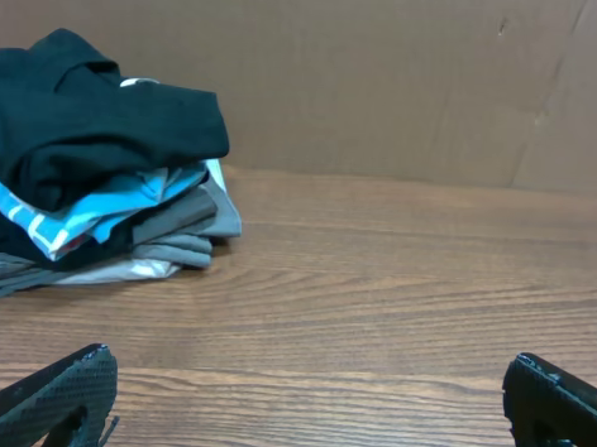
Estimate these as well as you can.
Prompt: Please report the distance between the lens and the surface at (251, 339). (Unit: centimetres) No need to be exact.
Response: 33

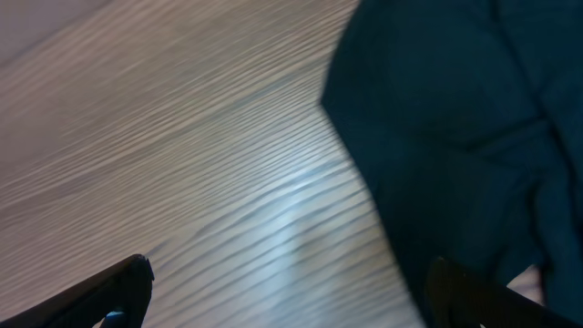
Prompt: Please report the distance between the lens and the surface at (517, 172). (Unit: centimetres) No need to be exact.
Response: 21

